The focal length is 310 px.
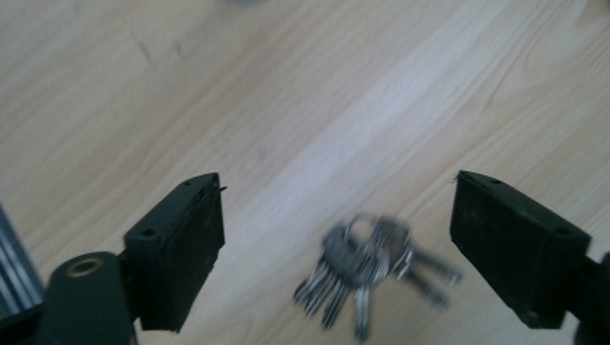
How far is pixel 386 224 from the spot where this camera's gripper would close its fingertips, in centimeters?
7.6

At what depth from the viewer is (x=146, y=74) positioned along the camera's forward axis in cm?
23.2

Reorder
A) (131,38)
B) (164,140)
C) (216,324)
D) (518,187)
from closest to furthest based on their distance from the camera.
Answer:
(518,187) < (216,324) < (164,140) < (131,38)

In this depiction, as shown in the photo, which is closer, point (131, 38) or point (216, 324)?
point (216, 324)

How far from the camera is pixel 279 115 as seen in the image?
0.202 metres

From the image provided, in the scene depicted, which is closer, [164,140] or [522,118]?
[522,118]

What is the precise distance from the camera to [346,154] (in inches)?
7.42

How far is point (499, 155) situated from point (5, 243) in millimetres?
340

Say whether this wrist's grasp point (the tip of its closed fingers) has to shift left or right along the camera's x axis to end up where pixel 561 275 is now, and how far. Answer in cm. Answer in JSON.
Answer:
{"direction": "right", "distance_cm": 4.9}

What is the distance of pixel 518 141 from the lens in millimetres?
170

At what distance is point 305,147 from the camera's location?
0.195 m

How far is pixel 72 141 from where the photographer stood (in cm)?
23.5

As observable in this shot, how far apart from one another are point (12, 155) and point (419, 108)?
0.306 m

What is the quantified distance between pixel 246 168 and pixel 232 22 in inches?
4.30

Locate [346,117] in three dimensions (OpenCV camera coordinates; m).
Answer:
(0.025, -0.034, 0.192)

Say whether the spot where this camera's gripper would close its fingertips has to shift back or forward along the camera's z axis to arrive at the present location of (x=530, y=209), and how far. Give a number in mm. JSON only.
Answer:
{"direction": "back", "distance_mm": 36}

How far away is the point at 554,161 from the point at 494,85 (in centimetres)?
5.2

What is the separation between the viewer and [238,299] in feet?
0.614

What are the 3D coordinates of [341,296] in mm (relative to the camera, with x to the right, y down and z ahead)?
(20, 70, 174)

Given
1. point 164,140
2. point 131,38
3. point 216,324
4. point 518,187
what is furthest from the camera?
point 131,38

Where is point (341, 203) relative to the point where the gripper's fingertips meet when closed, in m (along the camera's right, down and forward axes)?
(0.012, 0.011, 0.071)

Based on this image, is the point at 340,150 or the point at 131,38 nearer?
the point at 340,150

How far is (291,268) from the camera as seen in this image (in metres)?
0.184

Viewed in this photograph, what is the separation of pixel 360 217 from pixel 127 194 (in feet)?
0.525

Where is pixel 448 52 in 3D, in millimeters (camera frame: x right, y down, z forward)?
(86, -72, 186)

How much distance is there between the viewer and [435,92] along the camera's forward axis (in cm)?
18.4

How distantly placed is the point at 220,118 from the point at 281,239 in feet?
0.298
